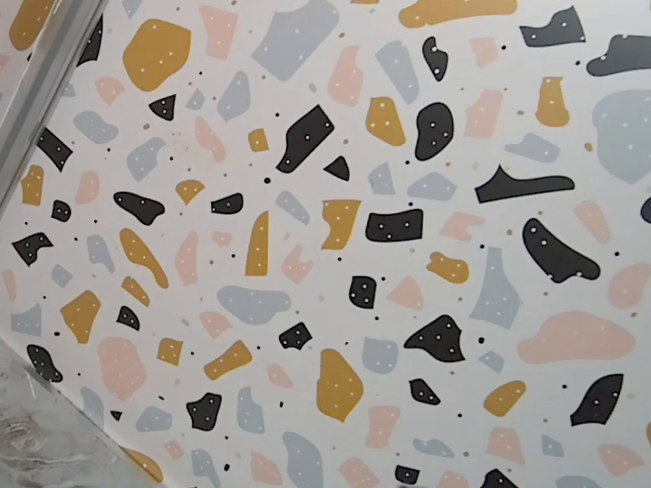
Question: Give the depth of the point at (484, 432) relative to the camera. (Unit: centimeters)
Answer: Looks like 58.7 cm.

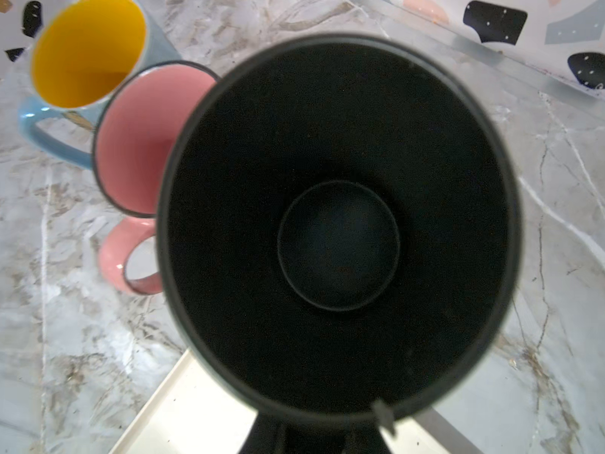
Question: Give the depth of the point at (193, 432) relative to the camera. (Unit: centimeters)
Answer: Looks like 22.4 cm.

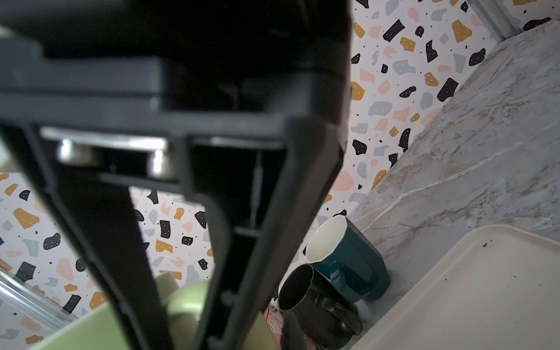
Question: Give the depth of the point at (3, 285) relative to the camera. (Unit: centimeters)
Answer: Looks like 51.6 cm.

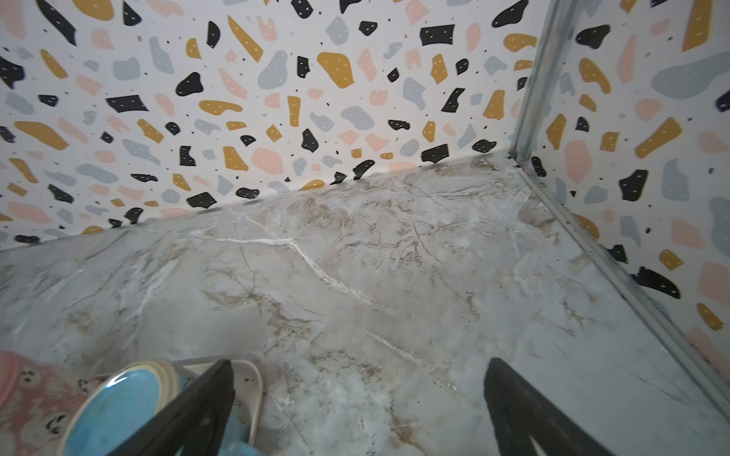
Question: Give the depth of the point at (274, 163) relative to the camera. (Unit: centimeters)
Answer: Looks like 50.4 cm.

